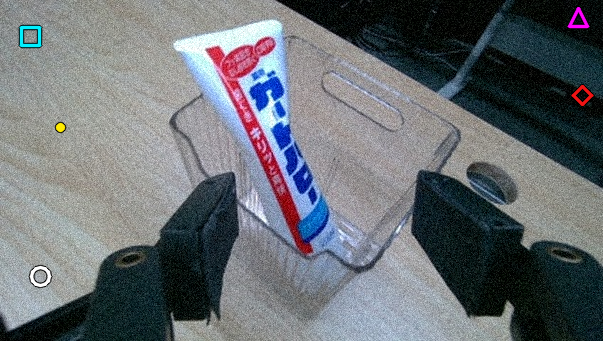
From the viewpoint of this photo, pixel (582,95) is 60 inches away.
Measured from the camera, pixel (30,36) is 12 inches away.
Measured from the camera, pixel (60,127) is 10 inches away.
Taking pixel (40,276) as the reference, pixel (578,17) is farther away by 39 inches.
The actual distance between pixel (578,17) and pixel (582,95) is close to 21 inches.
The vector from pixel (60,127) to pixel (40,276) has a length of 5 inches.
